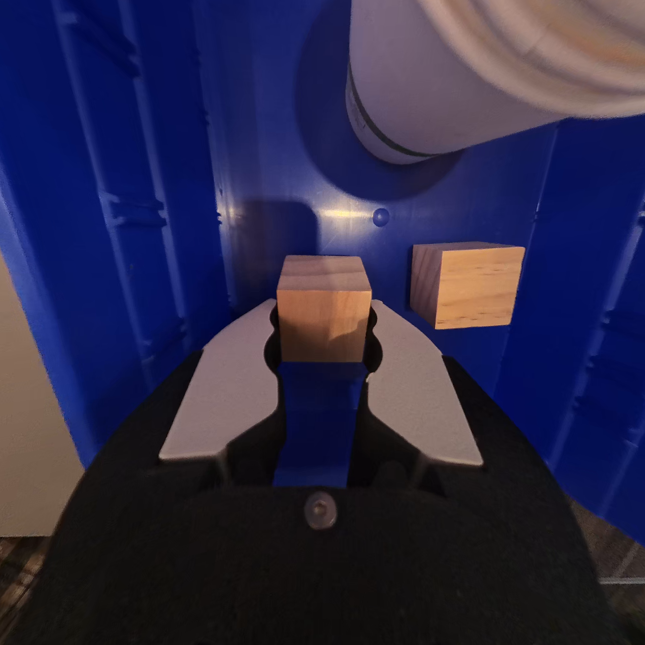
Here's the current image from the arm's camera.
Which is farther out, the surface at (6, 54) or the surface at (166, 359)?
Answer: the surface at (166, 359)
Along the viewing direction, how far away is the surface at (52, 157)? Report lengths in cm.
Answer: approx. 6.5 centimeters
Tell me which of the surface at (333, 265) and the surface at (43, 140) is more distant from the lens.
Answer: the surface at (333, 265)
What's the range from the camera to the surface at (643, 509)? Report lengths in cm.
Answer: approx. 11.8 centimeters
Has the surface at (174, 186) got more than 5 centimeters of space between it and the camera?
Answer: yes
